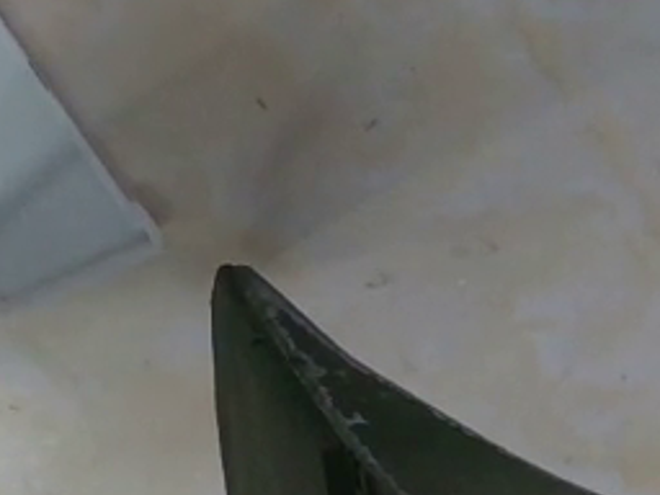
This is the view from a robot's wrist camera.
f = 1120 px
Distance from camera to the spot at pixel (300, 271): does it exceed 38 cm? Yes or no?
Answer: no
How far is the spot at pixel (571, 137) from where the picture was taken? Measure in centimetres.
Answer: around 15.1 cm
From where this photo was taken, how far away is the spot at pixel (406, 197)? Measure in centimetres.
Answer: around 15.3 cm
How far from the camera would you say the spot at pixel (37, 16) is? Measure in centimetres.
Answer: around 12.7 cm
At what distance from the camera does the spot at pixel (114, 14) appear? Measure in centimetres.
Answer: around 12.8 cm
distance the spot at pixel (411, 58) and the spot at pixel (406, 197)
Measure in centimetres.
Answer: around 2.2 cm
